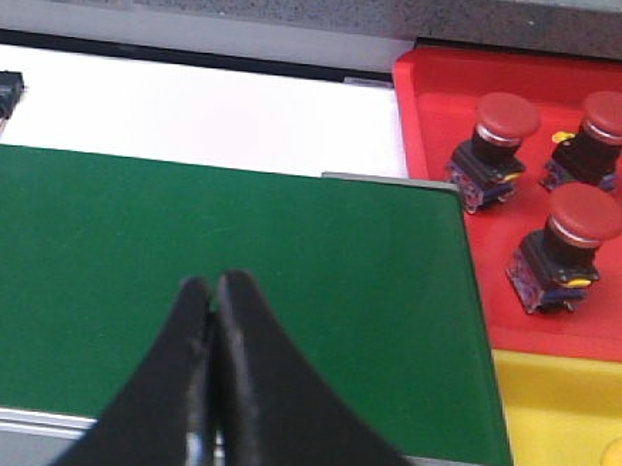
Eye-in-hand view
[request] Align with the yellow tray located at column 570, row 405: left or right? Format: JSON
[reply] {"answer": "right"}
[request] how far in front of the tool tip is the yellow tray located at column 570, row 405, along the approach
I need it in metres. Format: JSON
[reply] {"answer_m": 0.200}
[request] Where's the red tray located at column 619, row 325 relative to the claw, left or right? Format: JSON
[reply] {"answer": "right"}
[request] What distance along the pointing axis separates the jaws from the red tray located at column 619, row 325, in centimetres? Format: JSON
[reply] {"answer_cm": 24.9}
